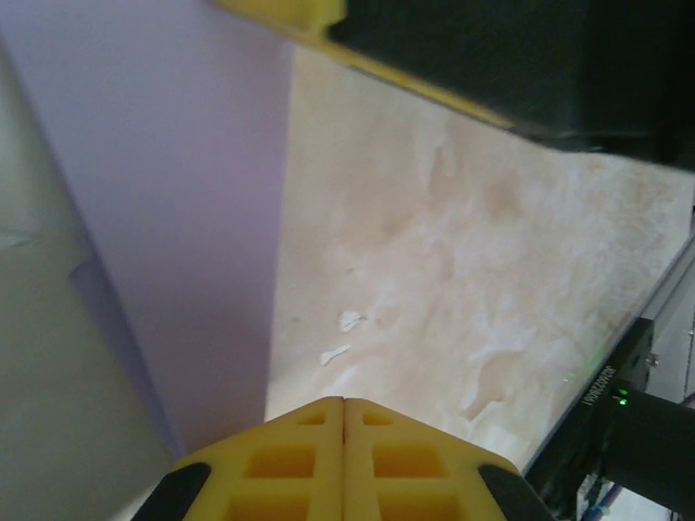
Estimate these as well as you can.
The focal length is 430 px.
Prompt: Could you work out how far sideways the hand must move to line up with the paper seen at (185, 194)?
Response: Estimate: 32 mm left.

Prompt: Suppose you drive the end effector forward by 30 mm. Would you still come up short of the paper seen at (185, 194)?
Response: Nope.

